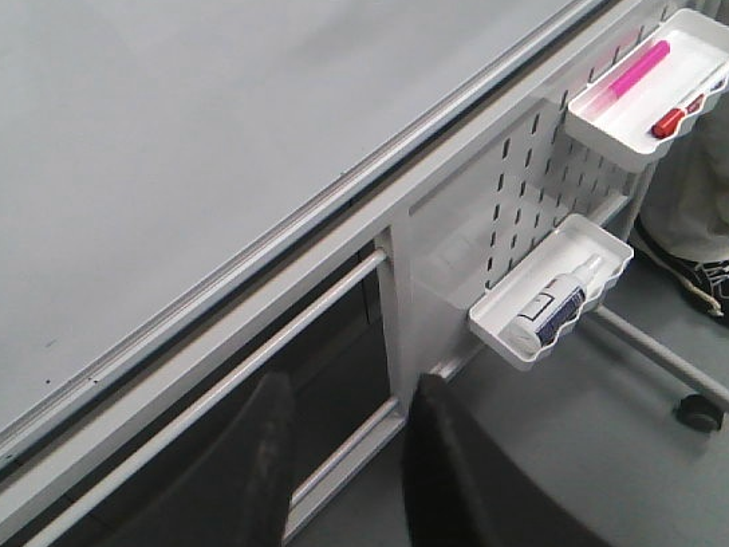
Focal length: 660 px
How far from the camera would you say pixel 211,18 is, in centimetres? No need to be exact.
It's roughly 26 cm from the lens.

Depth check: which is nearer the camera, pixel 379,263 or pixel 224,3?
Pretty sure it's pixel 224,3.

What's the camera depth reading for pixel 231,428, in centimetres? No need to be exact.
9 cm or so.

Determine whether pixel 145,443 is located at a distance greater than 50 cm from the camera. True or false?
False

